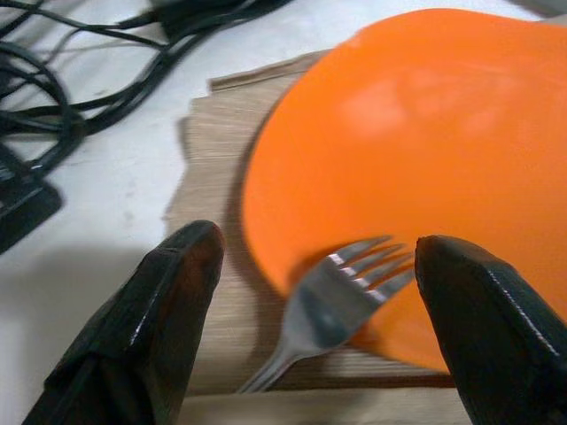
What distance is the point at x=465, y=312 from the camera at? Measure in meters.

0.075 meters.

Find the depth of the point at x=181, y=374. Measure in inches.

2.9 inches.

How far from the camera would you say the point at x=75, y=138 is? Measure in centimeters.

24.6 centimeters.

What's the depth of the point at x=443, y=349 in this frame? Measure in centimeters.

8.4 centimeters.

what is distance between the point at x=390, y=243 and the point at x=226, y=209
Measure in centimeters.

8.0 centimeters.

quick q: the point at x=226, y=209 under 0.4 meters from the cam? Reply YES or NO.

YES.

